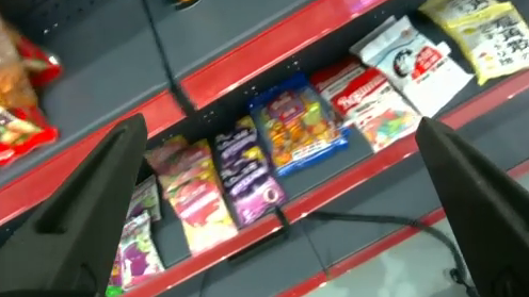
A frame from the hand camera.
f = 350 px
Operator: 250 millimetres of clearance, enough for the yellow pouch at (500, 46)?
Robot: Yes
